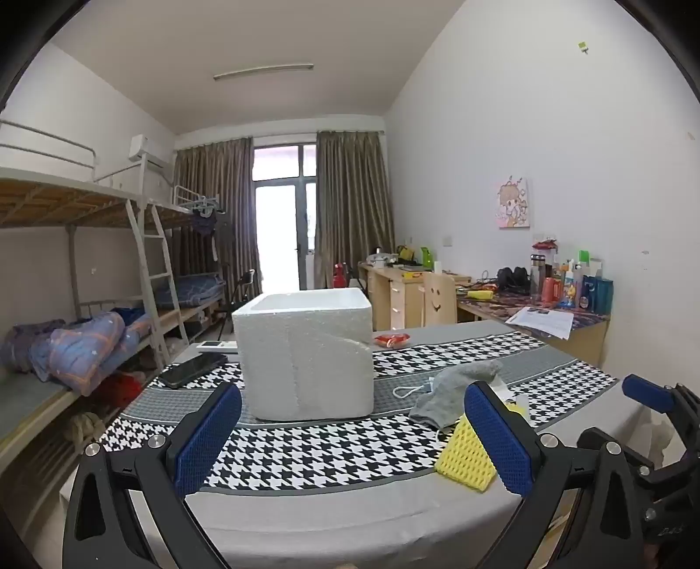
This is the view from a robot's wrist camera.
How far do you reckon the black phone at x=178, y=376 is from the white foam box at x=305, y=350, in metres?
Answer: 0.319
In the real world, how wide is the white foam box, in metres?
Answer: 0.170
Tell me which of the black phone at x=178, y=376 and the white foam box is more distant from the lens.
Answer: black phone
